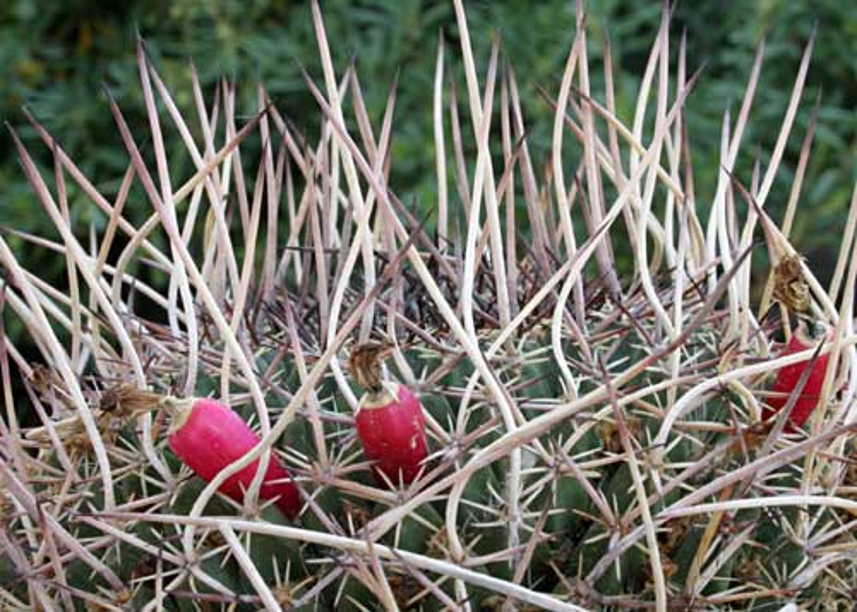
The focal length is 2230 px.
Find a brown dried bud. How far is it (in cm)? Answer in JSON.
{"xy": [129, 400], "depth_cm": 29.7}
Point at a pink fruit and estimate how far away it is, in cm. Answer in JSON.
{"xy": [223, 448], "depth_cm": 29.9}
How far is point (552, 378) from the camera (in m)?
0.322
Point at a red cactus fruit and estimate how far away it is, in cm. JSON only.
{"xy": [388, 420], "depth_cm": 29.6}
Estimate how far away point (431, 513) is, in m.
0.301
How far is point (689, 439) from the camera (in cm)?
31.4
